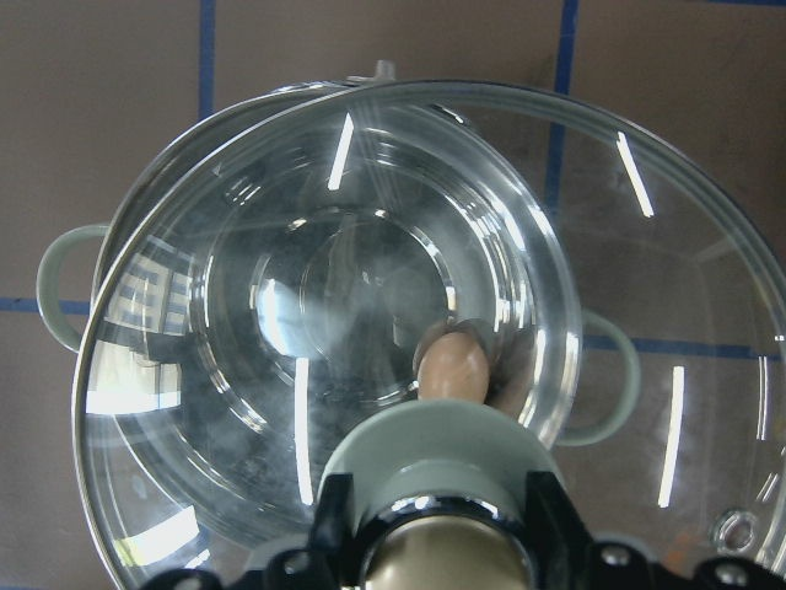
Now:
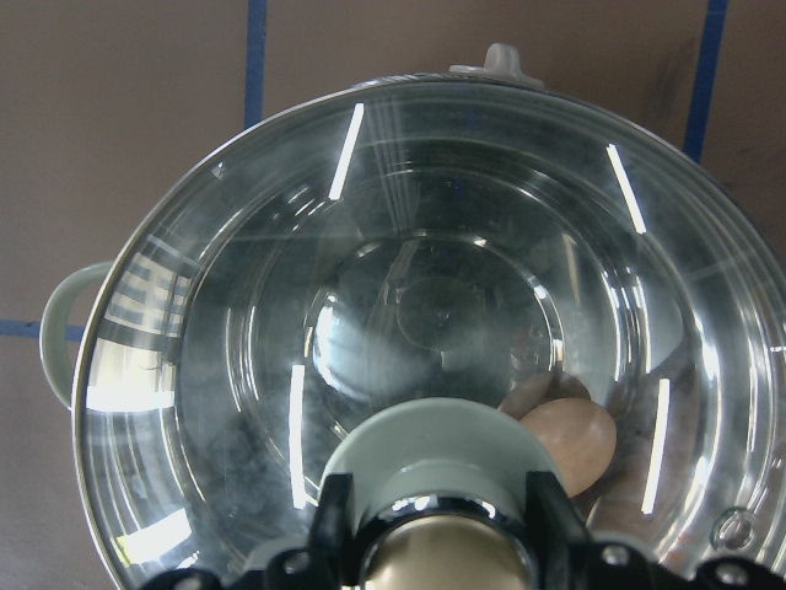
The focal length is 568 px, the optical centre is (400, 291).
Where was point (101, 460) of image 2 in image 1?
moved
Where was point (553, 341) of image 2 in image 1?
[446, 289]
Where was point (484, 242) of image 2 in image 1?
[385, 211]
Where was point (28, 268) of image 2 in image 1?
[17, 249]
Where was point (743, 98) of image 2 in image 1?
[592, 102]
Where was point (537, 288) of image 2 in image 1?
[427, 246]
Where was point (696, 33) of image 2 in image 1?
[553, 52]
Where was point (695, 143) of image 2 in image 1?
[557, 137]
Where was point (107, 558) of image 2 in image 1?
moved
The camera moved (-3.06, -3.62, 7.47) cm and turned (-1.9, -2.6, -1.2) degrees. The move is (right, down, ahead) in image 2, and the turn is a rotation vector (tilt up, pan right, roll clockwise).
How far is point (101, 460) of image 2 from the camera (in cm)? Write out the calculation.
Match in image 1: it moved, so can't triangulate
Estimated depth ≈ 19.5 cm
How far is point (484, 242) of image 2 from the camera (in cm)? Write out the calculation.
Match in image 1: (385, 211)
Lens distortion: small
Without the rotation = (385, 211) rotated by (1.9, 2.6, 1.2) degrees = (413, 192)
Disparity in x = 413 - 484 = -71 px
Pixels from centre = 413 - 400 = 13 px
Depth = (focal length × move right - pixels from centre × move ahead) / disparity = (568 × (-3.06) - 13 × 7.47) / (-71) = (-1738.08 - 97.11) / (-71) = -1835.19 / (-71) = 25.8 cm
